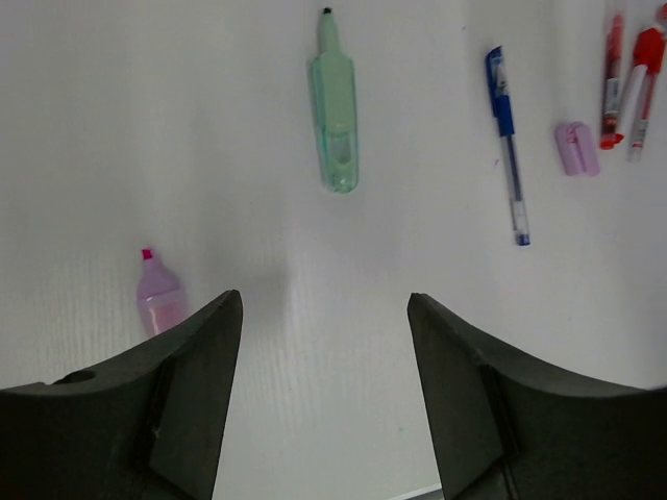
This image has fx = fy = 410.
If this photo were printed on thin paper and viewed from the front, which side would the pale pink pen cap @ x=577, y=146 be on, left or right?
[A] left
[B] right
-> B
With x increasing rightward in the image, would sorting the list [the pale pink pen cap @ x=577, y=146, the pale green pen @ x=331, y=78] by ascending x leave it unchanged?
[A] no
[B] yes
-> A
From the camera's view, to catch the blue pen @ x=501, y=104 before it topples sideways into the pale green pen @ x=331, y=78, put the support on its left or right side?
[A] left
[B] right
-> A
